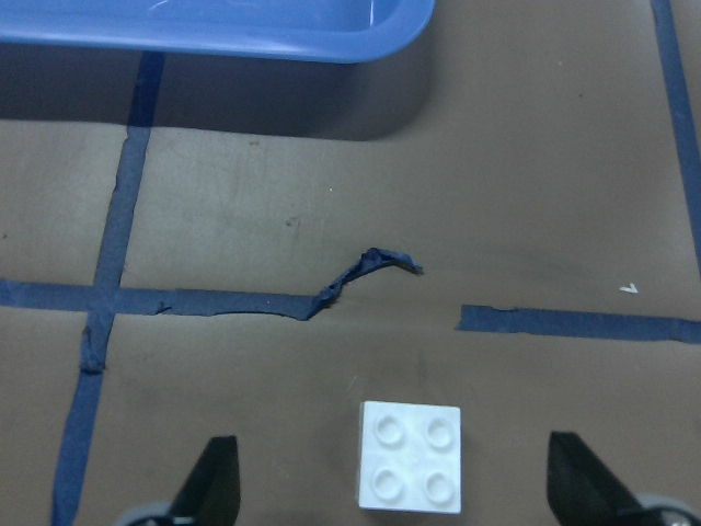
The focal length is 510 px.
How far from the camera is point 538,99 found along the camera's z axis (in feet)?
0.752

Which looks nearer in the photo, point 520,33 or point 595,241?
point 595,241

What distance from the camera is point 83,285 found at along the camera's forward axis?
0.192 meters

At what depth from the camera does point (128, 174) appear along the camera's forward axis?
20.7cm

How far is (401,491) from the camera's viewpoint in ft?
0.525

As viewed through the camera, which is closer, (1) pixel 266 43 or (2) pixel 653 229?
(1) pixel 266 43

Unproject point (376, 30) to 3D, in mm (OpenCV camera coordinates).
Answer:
(9, -89, 195)

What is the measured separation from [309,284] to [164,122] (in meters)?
0.094

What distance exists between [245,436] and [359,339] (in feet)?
0.174

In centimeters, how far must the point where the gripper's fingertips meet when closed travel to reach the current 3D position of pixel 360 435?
1.6

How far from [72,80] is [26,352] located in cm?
11.6

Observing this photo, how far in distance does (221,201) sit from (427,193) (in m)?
0.084

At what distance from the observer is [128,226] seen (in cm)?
20.1

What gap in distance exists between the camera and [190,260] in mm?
198

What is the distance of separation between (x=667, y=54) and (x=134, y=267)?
0.259m

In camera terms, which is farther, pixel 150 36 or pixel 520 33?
pixel 520 33

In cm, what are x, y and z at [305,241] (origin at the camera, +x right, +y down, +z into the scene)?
(-1.9, -0.9, 20.3)

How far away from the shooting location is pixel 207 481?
0.120 m

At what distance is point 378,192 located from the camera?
0.692ft

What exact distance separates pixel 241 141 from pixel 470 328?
12.1 centimetres

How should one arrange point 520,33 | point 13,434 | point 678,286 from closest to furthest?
point 13,434 → point 678,286 → point 520,33

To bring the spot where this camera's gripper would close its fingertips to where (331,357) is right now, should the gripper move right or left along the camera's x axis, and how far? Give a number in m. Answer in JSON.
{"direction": "left", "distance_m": 0.020}

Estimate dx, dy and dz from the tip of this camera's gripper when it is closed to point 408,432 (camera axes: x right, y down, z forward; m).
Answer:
(0.006, -0.003, 0.005)

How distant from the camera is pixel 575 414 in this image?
18.7 centimetres

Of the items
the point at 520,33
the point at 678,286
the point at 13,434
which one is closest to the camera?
the point at 13,434

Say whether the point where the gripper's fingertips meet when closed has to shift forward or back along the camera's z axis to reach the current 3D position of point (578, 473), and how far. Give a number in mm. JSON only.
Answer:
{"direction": "back", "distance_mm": 35}

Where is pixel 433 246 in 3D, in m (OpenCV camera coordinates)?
(0.032, -0.007, 0.205)
